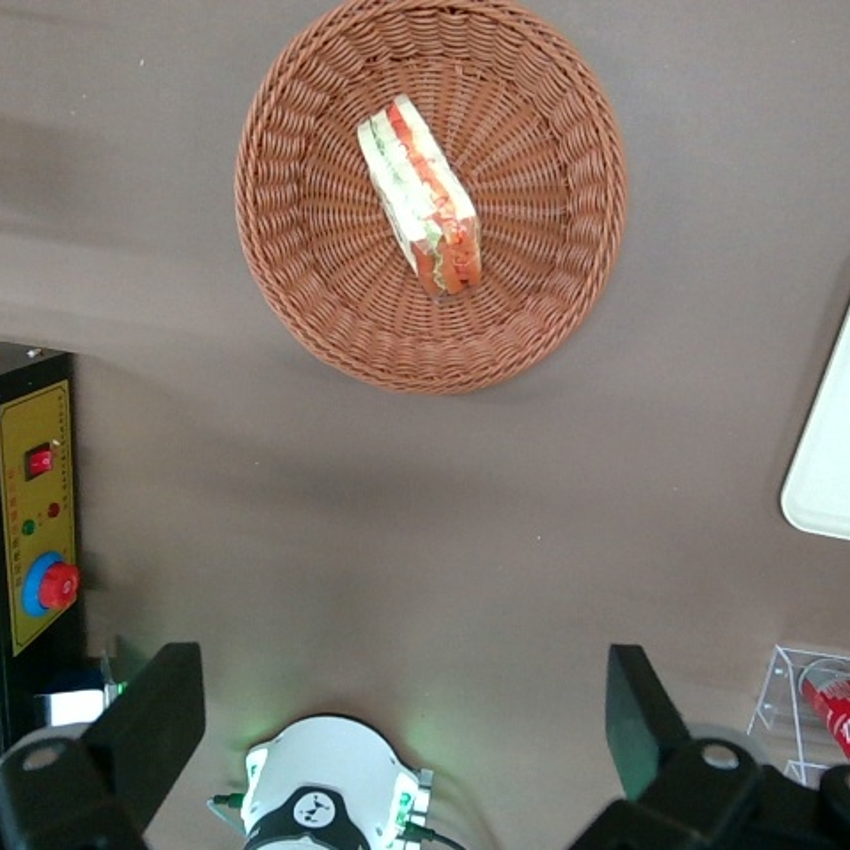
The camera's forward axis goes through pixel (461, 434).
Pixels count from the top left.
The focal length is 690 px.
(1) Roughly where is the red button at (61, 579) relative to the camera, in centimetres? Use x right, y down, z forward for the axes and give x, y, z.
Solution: (-36.2, 13.1, 61.6)
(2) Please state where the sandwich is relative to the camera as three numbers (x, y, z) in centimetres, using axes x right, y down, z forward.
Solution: (-2.2, -15.1, 44.9)
